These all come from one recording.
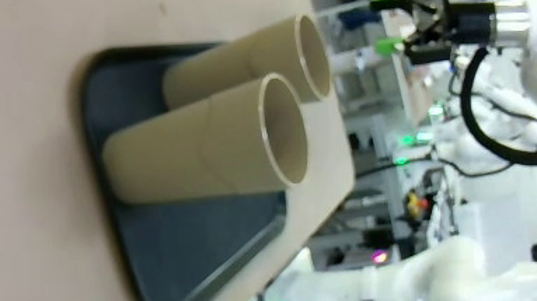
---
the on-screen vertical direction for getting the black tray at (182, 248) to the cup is up
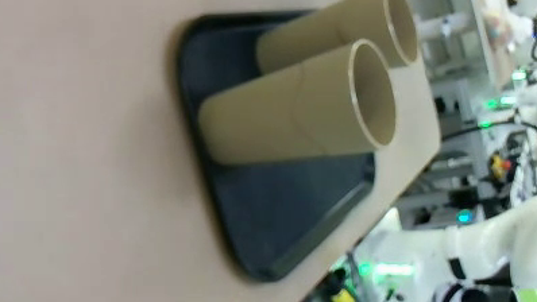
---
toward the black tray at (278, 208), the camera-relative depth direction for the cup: farther
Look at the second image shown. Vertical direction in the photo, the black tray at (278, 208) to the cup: up.
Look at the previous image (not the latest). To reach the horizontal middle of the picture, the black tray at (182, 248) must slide right.
